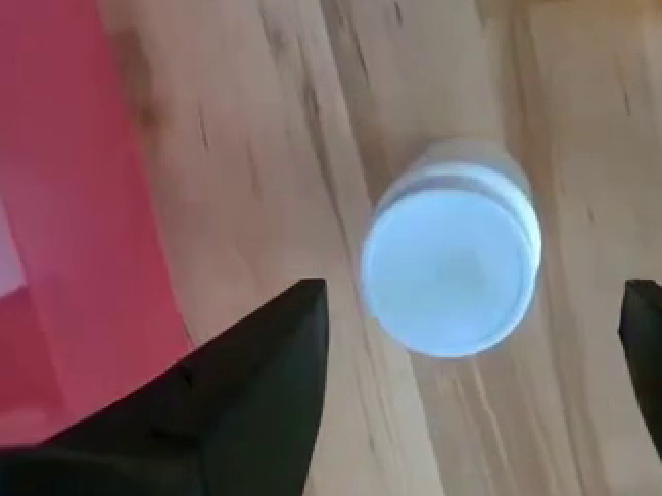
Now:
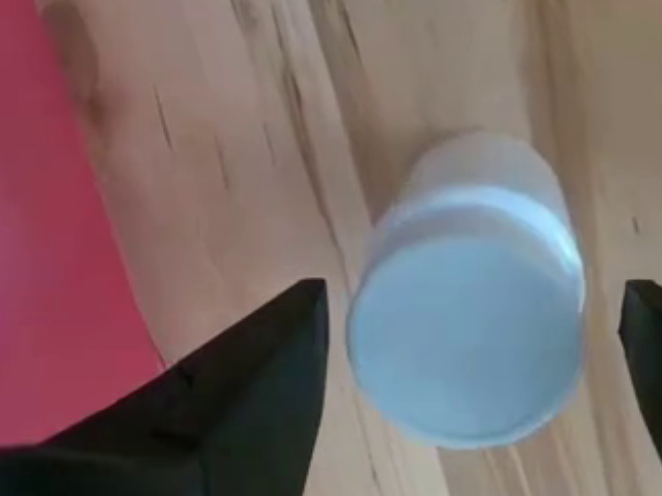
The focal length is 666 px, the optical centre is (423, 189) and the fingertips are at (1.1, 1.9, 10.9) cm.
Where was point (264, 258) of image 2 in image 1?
[282, 242]
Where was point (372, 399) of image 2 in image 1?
[372, 315]
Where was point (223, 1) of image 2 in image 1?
[258, 29]
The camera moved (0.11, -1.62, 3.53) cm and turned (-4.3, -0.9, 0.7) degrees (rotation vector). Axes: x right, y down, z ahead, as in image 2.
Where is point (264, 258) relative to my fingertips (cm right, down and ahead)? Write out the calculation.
Same point in image 1: (282, 242)
Lens distortion: small
Without the rotation = (282, 242) rotated by (4.3, 0.9, -0.7) degrees = (294, 193)
Shift in y = 193 - 258 = -65 px
Pixels from centre = 193 - 189 = 4 px
Depth = (focal length * move down - pixels from centre * move ahead) / shift = (666 * (-1.62) - 4 * 3.53) / (-65) = (-1078.92 - 14.12) / (-65) = -1093.04 / (-65) = 16.8 cm
Right of the camera = (x - centre x) * depth / focal length = (264 - 423) * 16.8 / 666 = -4.0 cm
Down from the camera = (y - centre y) * depth / focal length = (258 - 189) * 16.8 / 666 = 1.7 cm
Offset = (right, down, depth) - fingertips = (-4.0, 1.7, 16.8) - (1.1, 1.9, 10.9) = (-5.1, -0.2, 5.9) cm
If I closed now, would that point be between the fingertips? no
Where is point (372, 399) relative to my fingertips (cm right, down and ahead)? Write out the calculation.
Same point in image 1: (372, 315)
Lens distortion: small
Without the rotation = (372, 315) rotated by (4.3, 0.9, -0.7) degrees = (384, 264)
Shift in y = 264 - 399 = -135 px
Pixels from centre = 264 - 189 = 75 px
Depth = (focal length * move down - pixels from centre * move ahead) / shift = (666 * (-1.62) - 75 * 3.53) / (-135) = (-1078.92 - 264.75) / (-135) = -1343.67 / (-135) = 10.0 cm
Right of the camera = (x - centre x) * depth / focal length = (372 - 423) * 10.0 / 666 = -0.8 cm
Down from the camera = (y - centre y) * depth / focal length = (399 - 189) * 10.0 / 666 = 3.2 cm
Offset = (right, down, depth) - fingertips = (-0.8, 3.2, 10.0) - (1.1, 1.9, 10.9) = (-1.9, 1.3, -0.9) cm
If I closed now, would that point be between the fingertips? yes
